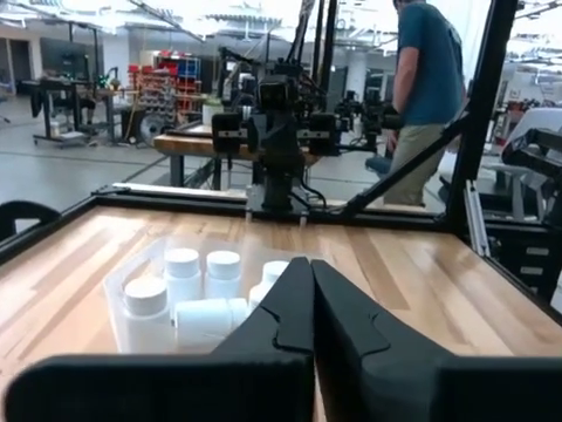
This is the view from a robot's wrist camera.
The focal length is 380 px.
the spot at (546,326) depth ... 46.9 centimeters
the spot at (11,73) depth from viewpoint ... 468.6 centimeters
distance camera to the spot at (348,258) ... 62.4 centimeters
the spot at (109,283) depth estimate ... 35.0 centimeters
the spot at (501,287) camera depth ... 56.2 centimeters
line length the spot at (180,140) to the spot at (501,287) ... 147.8 centimeters
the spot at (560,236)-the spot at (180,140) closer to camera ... The spot at (560,236)
